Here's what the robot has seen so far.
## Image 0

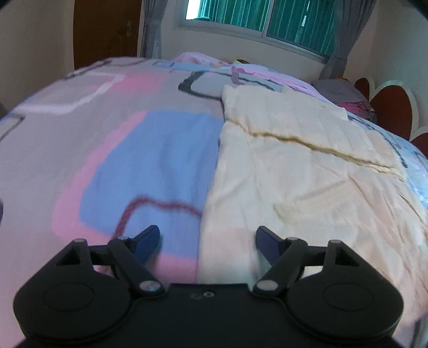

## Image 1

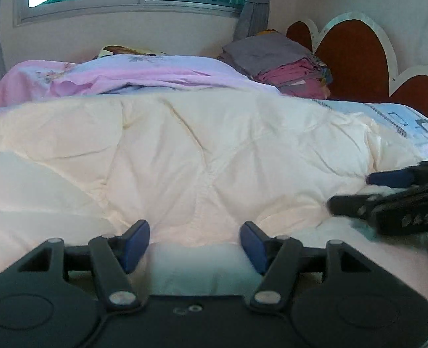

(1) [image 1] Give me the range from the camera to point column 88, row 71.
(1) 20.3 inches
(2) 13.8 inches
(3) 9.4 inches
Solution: (1)
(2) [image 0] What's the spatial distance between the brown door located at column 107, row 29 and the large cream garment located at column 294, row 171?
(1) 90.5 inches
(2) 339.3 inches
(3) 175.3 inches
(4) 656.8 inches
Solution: (1)
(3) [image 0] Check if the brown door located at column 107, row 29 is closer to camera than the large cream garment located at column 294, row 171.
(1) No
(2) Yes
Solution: (1)
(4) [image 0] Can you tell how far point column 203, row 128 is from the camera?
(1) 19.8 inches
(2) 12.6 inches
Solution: (2)
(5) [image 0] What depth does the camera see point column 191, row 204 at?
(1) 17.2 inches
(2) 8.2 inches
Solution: (2)
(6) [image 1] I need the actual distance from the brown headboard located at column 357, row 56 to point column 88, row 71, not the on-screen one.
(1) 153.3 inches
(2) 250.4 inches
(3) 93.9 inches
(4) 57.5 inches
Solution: (4)
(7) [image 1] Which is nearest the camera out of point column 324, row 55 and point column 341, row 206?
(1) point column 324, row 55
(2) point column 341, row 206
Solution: (2)
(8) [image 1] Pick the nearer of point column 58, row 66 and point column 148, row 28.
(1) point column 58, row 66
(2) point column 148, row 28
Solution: (1)
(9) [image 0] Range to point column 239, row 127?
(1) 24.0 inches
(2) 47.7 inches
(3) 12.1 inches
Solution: (3)
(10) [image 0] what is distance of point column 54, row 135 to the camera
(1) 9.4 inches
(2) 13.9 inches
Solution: (1)
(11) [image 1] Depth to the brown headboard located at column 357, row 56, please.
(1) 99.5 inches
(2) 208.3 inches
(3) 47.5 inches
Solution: (3)
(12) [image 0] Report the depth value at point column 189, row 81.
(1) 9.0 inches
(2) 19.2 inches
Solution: (2)
